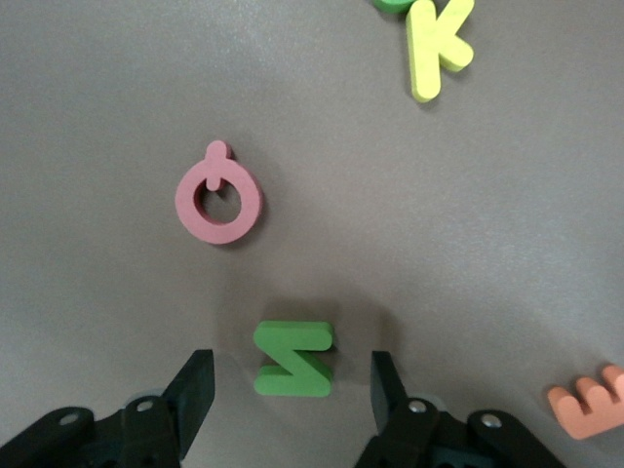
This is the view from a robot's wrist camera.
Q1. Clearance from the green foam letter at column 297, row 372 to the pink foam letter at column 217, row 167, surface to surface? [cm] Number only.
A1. 3

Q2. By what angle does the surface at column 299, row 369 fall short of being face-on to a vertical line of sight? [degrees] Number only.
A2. 3

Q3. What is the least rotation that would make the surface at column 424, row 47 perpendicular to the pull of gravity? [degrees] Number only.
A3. 4

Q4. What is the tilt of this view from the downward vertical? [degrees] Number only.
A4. 9

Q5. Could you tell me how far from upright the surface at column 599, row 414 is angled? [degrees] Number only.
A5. 89

